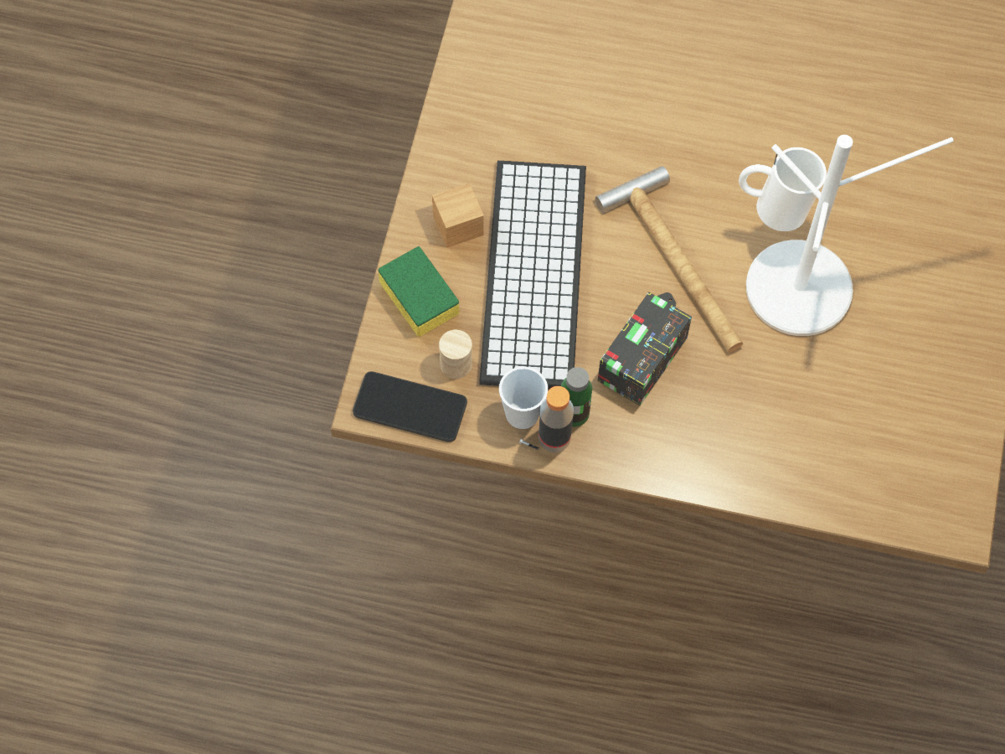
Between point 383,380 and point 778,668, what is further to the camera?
point 778,668

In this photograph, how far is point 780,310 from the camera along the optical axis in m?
2.724

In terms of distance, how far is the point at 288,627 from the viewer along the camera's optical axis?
340.8 centimetres

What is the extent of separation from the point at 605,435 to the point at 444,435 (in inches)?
8.72

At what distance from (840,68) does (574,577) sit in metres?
1.053

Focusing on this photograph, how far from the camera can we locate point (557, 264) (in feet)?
9.018

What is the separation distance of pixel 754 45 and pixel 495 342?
2.111 ft

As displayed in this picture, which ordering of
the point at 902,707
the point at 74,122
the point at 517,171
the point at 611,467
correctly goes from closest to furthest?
1. the point at 611,467
2. the point at 517,171
3. the point at 902,707
4. the point at 74,122

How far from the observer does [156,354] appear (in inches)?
143.04

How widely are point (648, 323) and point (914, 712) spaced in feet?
3.564

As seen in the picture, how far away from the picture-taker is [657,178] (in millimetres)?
2802

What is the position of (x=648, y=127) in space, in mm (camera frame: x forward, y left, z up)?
(2868, -216, 369)

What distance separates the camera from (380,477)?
11.586 ft

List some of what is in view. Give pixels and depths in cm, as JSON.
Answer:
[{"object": "bottle", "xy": [579, 394], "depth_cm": 257.7}, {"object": "phone", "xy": [409, 406], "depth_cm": 266.2}]

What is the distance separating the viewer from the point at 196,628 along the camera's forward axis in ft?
11.173

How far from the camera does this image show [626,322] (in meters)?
2.653

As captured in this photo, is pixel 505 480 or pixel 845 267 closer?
pixel 845 267

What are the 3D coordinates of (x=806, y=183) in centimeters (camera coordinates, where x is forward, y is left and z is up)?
(253.2, -39.8, 25.3)
